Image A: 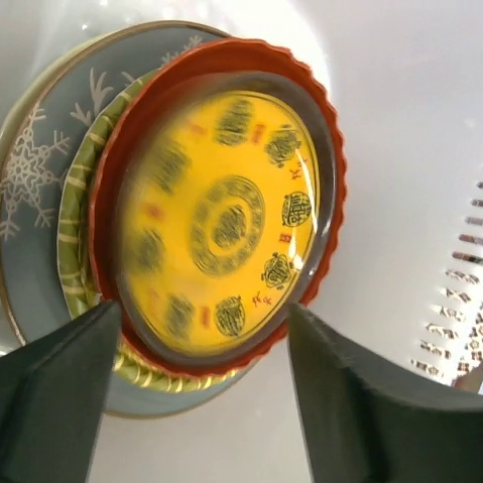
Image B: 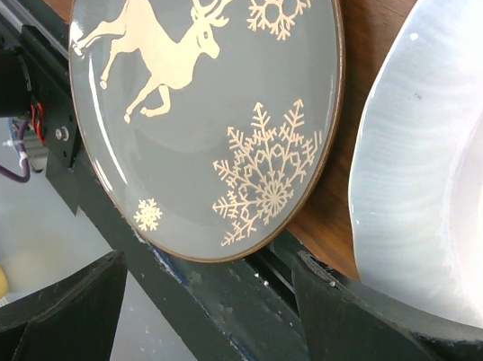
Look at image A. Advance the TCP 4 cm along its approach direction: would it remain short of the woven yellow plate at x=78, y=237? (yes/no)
no

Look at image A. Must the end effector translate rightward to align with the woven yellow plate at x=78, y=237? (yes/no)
no

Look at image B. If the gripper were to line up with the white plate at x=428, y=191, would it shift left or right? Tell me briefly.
Right, that's it.

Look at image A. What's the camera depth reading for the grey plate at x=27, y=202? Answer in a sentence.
It's roughly 15.8 cm from the lens.

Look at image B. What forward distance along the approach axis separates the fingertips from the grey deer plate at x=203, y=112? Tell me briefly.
10.0 cm ahead.

